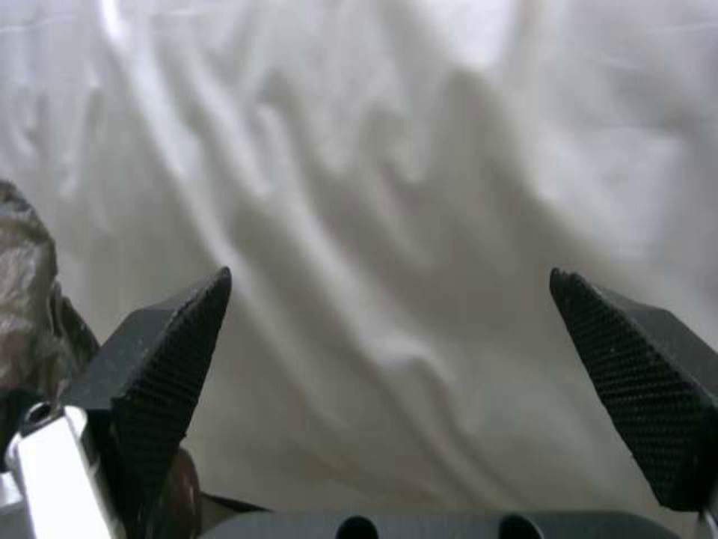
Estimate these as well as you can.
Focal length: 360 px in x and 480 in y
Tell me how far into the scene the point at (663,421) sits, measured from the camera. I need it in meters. Approx. 0.079 meters
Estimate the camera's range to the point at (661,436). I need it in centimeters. Approx. 7.9 centimeters
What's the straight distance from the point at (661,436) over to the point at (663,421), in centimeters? Approx. 0.3 centimeters
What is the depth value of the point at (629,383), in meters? Approx. 0.088 meters
